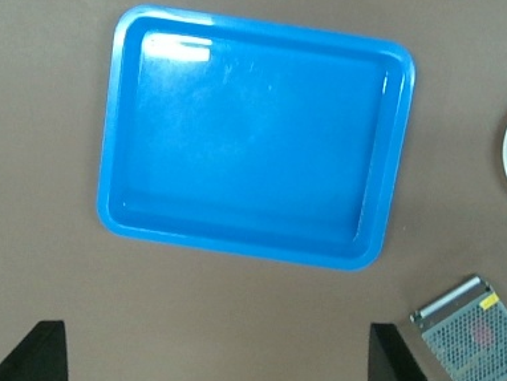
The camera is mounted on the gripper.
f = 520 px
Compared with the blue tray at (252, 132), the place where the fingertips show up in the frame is lower.
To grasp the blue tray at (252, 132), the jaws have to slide right.
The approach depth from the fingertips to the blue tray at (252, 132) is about 45 cm.
